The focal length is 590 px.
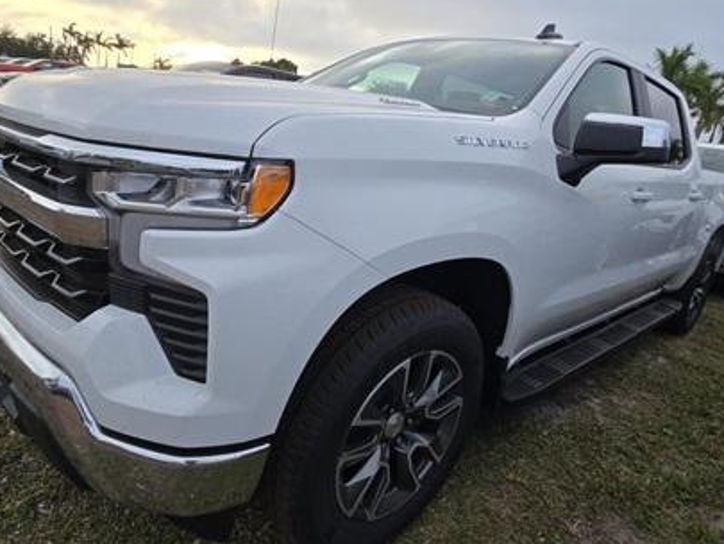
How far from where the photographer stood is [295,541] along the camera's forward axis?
1.84 metres

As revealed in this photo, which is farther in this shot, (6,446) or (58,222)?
(6,446)

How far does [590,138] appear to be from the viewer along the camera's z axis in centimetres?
222

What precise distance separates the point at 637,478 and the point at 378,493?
1384 mm

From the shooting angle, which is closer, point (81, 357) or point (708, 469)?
point (81, 357)

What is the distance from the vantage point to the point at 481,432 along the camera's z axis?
292cm

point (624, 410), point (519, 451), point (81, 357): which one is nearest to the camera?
point (81, 357)

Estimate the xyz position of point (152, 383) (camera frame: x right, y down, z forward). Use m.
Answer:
(-0.50, 0.26, 1.45)

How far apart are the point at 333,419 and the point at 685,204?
2.97 metres

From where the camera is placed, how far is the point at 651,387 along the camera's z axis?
3689 mm

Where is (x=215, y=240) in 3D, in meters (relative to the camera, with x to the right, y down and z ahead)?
(-0.34, -0.08, 1.40)

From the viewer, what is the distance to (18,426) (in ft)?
5.83

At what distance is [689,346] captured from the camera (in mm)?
4556

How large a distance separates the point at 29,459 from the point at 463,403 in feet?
5.51

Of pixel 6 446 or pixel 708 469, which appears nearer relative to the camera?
pixel 6 446

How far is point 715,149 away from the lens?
312 inches

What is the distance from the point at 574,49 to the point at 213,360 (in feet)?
7.33

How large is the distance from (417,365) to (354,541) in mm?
597

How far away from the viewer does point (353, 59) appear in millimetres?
3344

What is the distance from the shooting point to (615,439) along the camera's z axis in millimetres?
3019

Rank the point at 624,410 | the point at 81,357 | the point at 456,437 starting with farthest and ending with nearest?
the point at 624,410 > the point at 456,437 > the point at 81,357

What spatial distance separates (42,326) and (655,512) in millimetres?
2431

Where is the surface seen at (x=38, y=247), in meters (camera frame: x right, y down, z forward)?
(-0.92, -0.07, 1.72)
